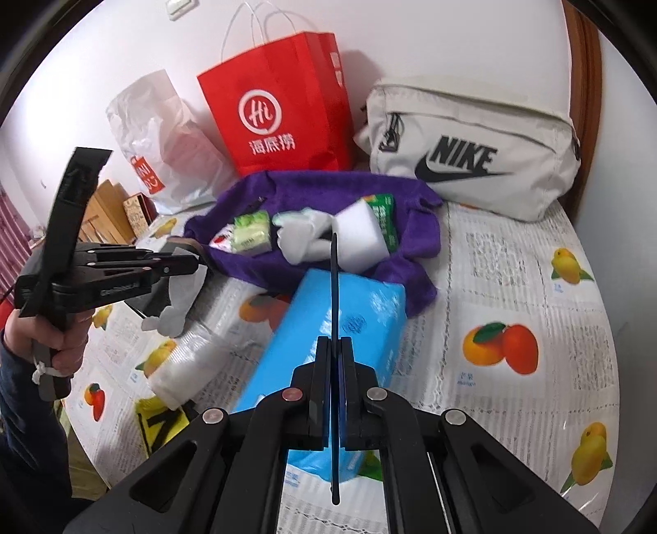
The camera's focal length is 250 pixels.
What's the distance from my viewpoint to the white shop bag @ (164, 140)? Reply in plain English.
The distance from the camera to the white shop bag @ (164, 140) is 13.5 in.
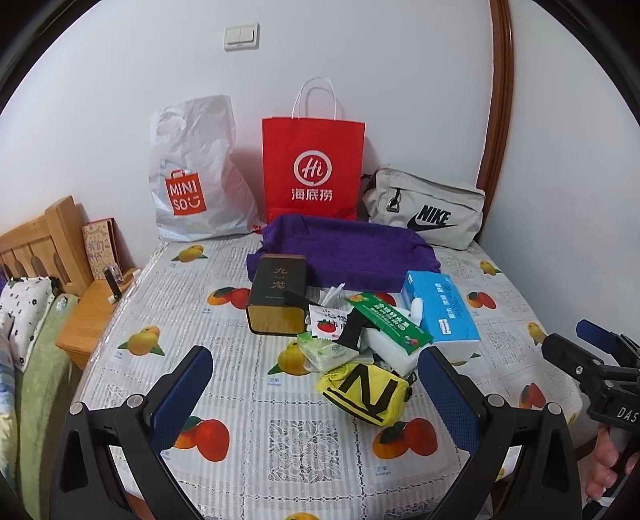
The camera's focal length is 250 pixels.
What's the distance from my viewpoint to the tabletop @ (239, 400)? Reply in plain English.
The distance from the camera to the tabletop @ (239, 400) is 10.3 in.
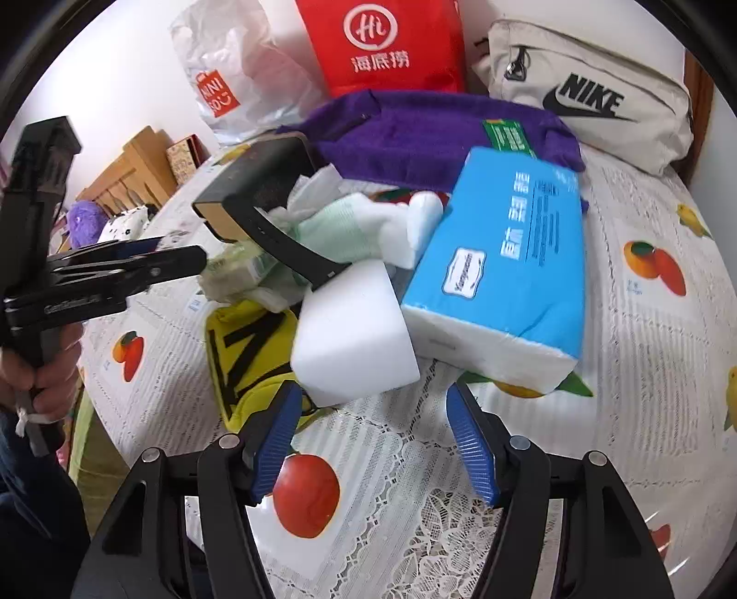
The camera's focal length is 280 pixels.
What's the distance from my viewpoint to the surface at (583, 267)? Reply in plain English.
The distance from the camera to the surface at (583, 267) is 4.5 in.
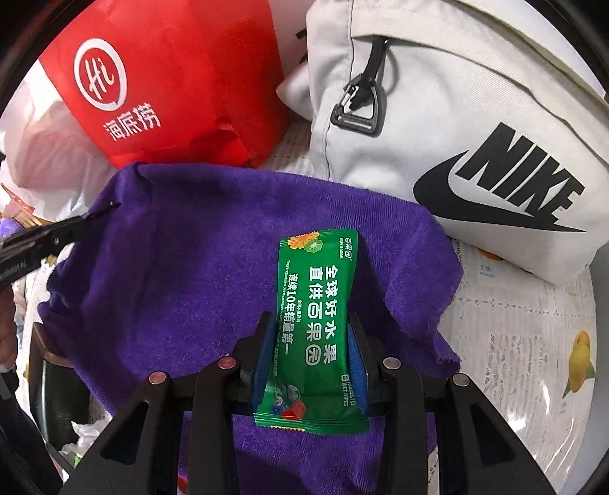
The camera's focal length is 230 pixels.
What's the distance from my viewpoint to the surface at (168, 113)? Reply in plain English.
The distance from the camera to the surface at (168, 113) is 5.2 in.
